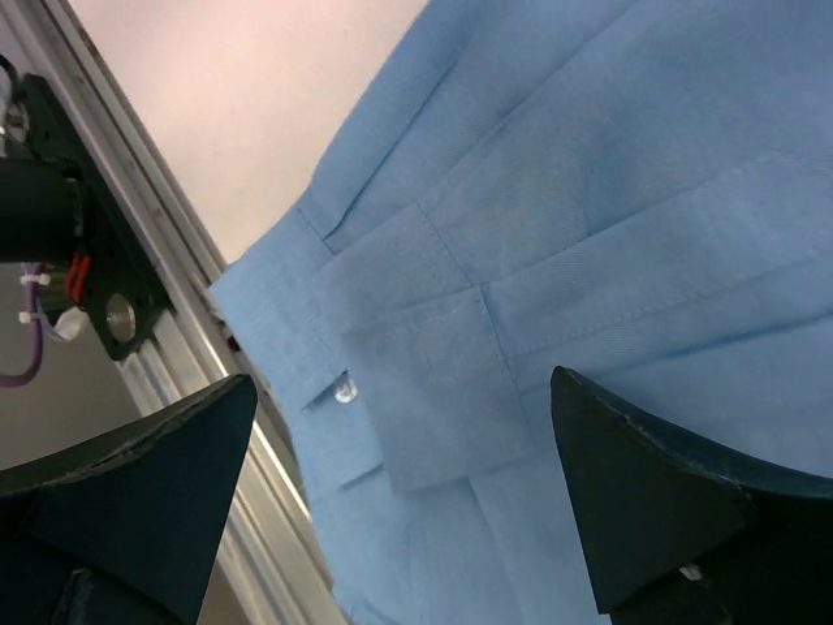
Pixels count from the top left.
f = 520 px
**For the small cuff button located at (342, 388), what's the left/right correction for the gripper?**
Should be 1.1 inches to the left.

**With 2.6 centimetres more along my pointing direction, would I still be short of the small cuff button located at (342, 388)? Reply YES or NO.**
YES

